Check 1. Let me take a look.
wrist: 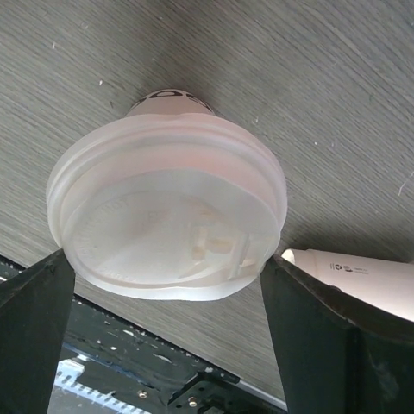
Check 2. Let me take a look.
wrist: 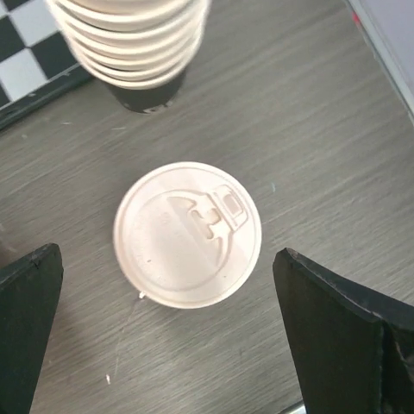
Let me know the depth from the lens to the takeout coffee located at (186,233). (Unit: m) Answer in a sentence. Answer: The distance from the camera to the takeout coffee located at (186,233) is 0.216 m.
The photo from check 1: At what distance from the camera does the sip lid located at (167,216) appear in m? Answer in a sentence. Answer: The distance from the camera to the sip lid located at (167,216) is 0.125 m.
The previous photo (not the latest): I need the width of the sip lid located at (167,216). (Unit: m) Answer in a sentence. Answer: A grasp on the sip lid located at (167,216) requires a jaw opening of about 0.081 m.
